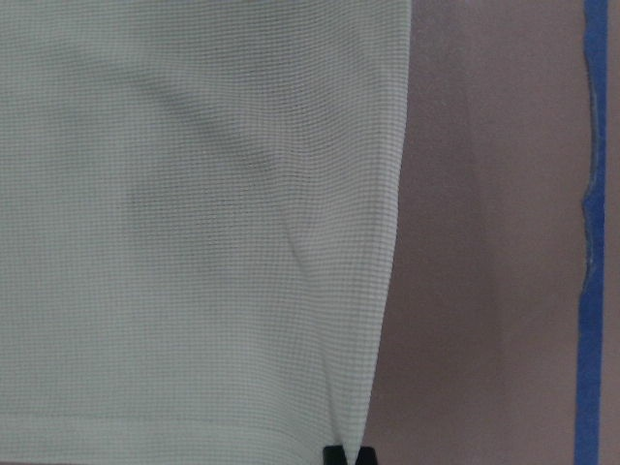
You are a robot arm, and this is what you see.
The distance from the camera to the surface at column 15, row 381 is 0.202 metres.
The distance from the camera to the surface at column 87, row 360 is 0.200 metres.
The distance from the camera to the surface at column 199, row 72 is 0.200 metres.
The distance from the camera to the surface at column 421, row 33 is 0.195 metres.
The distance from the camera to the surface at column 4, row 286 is 0.202 metres.
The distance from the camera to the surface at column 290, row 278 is 0.193 metres.
